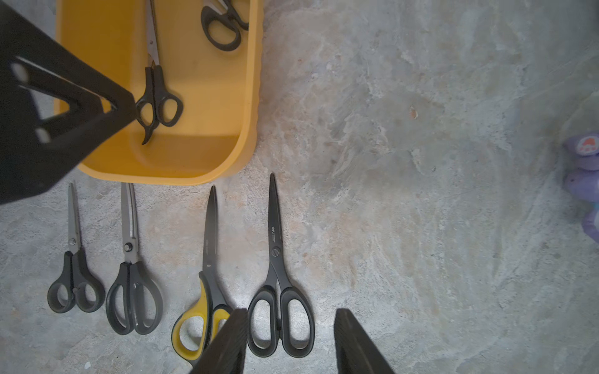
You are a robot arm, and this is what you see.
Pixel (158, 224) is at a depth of 24 cm.
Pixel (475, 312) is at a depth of 20 cm.
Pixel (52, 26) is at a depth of 25 cm.
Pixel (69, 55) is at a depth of 11 cm.
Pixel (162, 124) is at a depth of 23 cm.
